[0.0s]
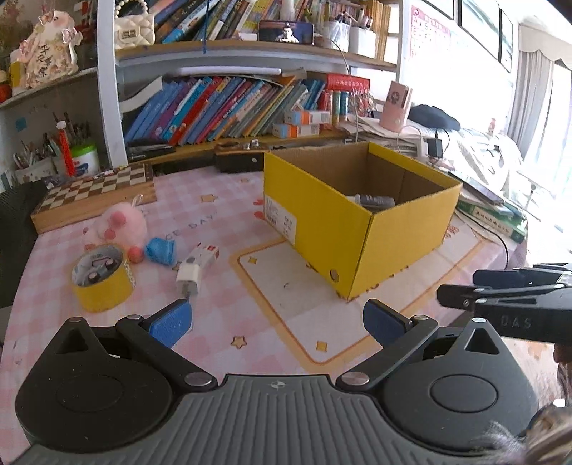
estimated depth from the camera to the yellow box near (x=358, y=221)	26 cm.
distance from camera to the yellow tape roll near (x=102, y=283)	26 cm.
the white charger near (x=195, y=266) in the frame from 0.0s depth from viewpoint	31 cm.
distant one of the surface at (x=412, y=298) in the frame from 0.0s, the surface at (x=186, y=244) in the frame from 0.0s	The surface at (x=186, y=244) in the frame from 0.0s.
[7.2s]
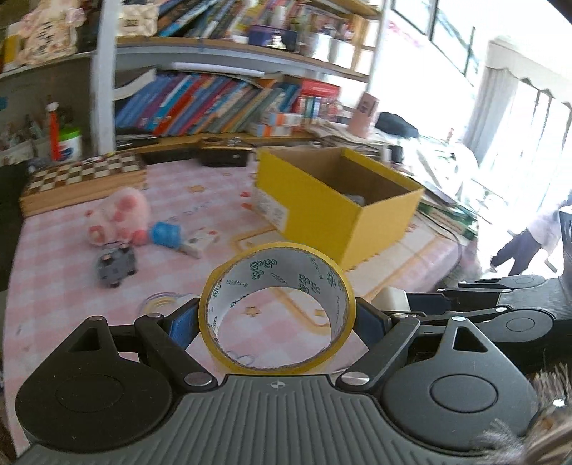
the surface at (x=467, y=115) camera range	242 cm.
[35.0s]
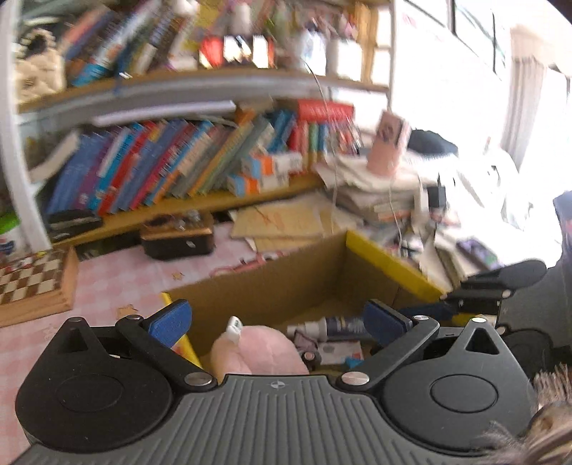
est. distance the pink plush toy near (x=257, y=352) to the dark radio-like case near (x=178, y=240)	30 cm.
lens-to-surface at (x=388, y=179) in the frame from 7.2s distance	51 cm.
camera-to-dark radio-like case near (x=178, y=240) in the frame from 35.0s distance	44 cm.
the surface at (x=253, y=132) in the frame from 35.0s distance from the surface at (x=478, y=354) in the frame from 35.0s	64 cm.
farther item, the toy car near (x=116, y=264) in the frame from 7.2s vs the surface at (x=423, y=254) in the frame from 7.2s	The surface at (x=423, y=254) in the frame from 7.2s.
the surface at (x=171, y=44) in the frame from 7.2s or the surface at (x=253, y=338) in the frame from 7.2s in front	The surface at (x=253, y=338) in the frame from 7.2s.
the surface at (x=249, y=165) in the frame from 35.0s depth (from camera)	60 cm.
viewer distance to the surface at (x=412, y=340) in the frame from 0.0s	8 cm.
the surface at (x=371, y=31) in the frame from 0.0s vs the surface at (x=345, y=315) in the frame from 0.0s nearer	The surface at (x=345, y=315) in the frame from 0.0s.
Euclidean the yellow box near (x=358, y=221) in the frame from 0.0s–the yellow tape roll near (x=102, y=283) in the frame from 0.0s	29 cm.
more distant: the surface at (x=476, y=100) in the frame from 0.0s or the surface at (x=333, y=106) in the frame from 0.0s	The surface at (x=476, y=100) in the frame from 0.0s.
